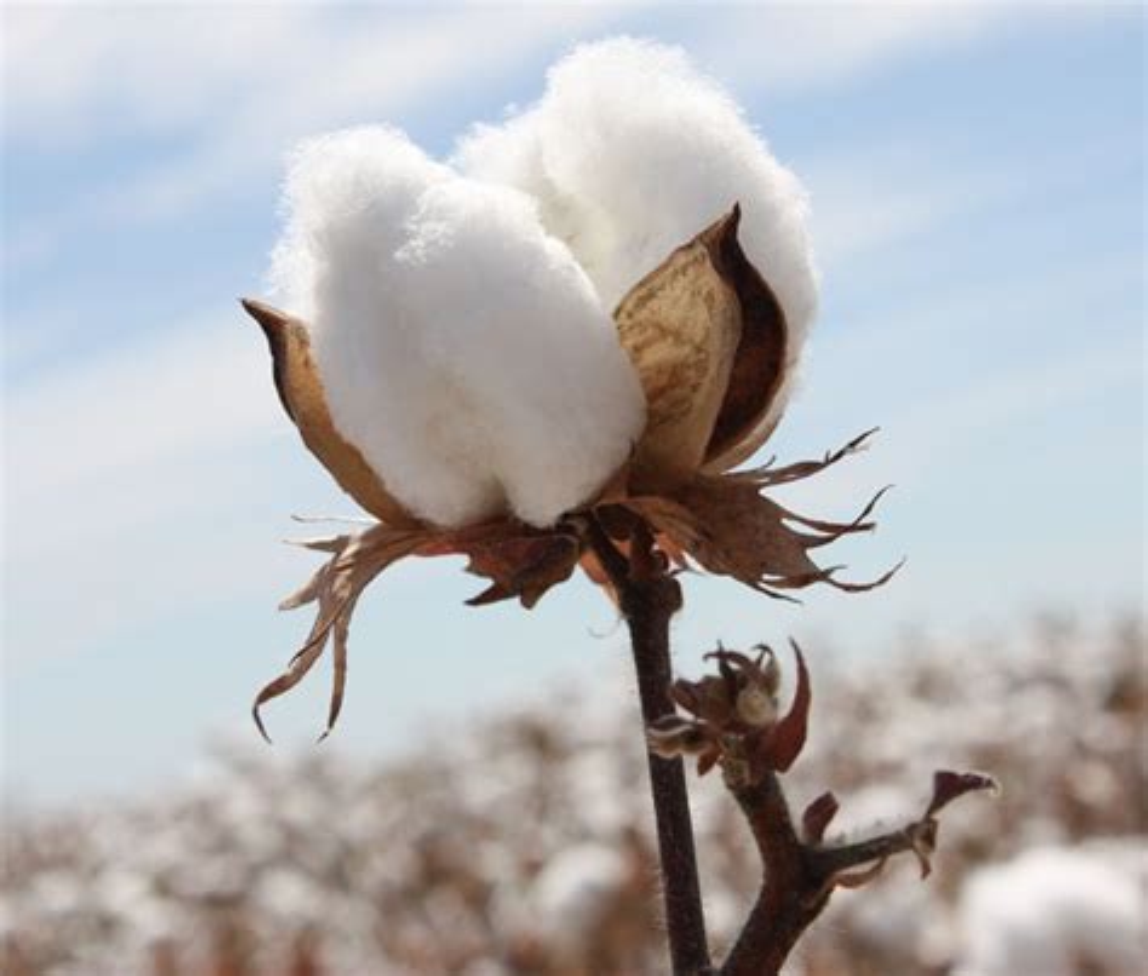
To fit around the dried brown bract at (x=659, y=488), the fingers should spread 6.6 cm.
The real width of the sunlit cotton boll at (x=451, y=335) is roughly 3.3 cm.
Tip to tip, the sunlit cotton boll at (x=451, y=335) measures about 5.1 cm.
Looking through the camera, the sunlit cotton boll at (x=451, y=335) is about 38.6 cm away.
